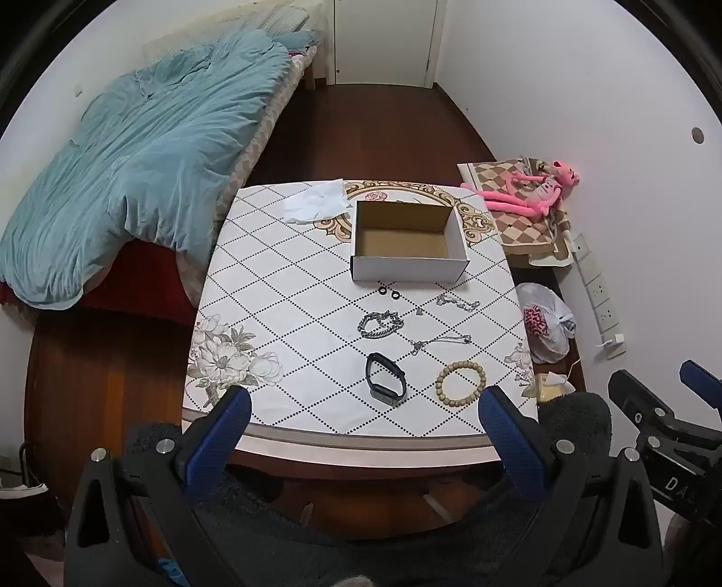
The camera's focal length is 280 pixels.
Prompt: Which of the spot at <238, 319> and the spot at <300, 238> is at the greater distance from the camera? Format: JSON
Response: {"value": "spot at <300, 238>"}

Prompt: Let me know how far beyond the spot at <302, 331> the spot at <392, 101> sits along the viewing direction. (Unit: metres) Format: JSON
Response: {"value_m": 1.261}

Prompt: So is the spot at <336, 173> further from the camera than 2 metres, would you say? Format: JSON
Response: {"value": false}

